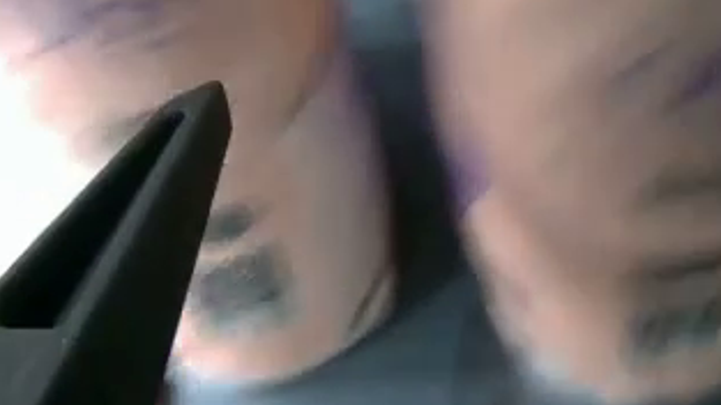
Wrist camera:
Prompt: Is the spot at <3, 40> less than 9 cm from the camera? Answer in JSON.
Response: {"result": false}

